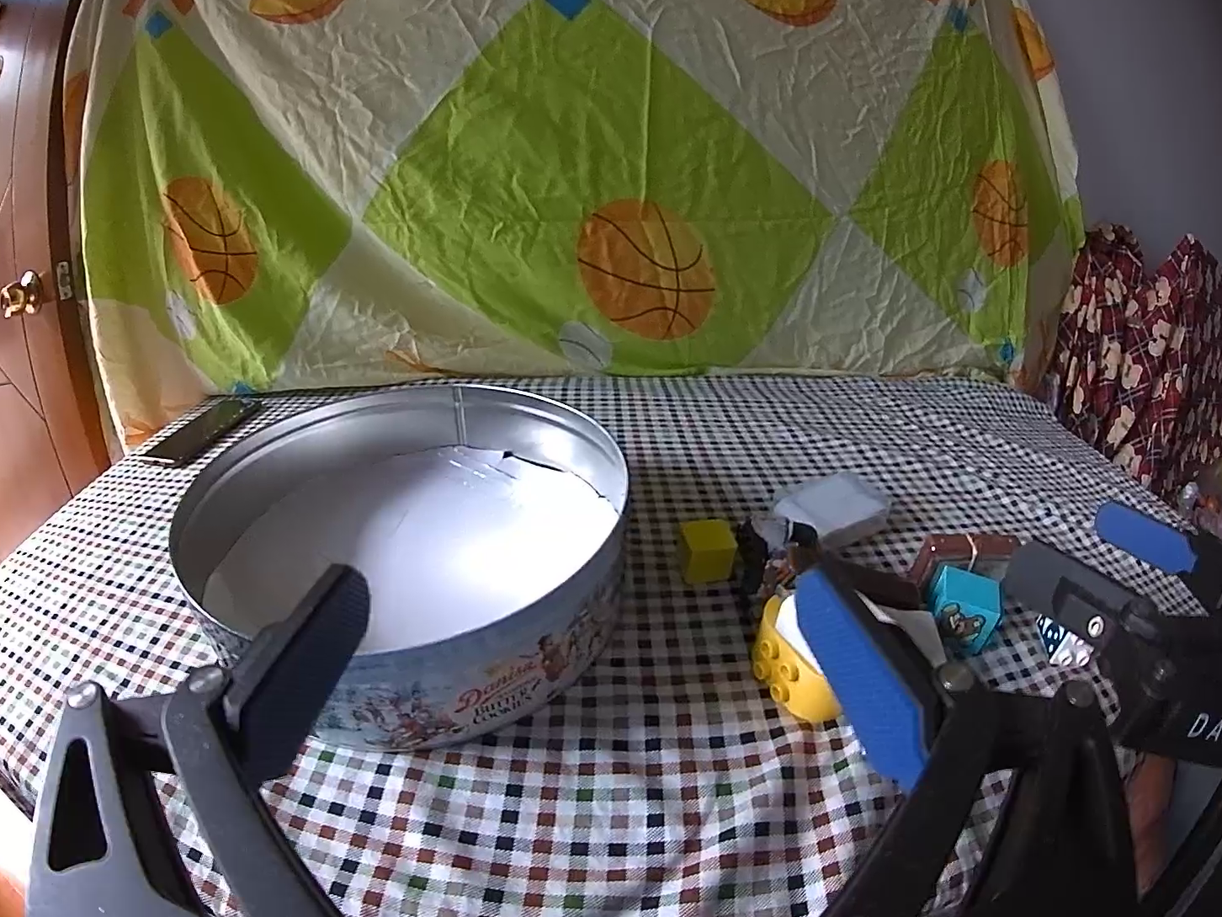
- What's nearer the camera in this picture, the dark phone @ (196, 432) or the round cookie tin @ (503, 676)?
- the round cookie tin
- What's nearer the camera in this picture, the yellow brick @ (789, 668) or the basketball-print sheet @ (562, 167)?
- the yellow brick
- Range to the yellow cube @ (707, 550)? Give it in inches.
- 11 inches
- How much is the distance from the yellow cube @ (707, 550) to the dark phone @ (196, 432)? Give it in inches.
- 21 inches
